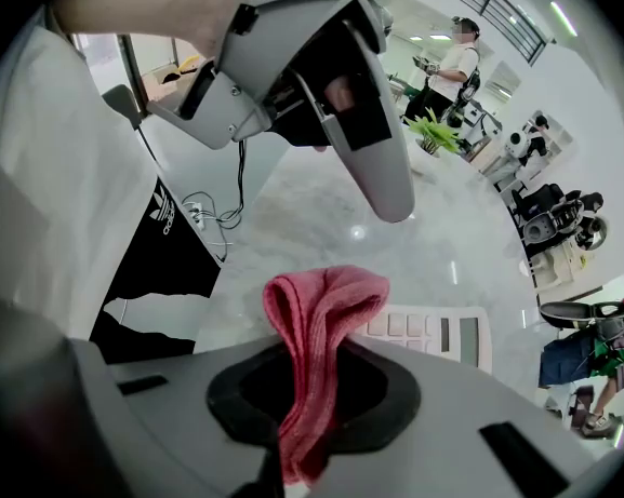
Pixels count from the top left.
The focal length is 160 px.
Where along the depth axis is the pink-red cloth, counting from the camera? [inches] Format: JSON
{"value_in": 3.4}

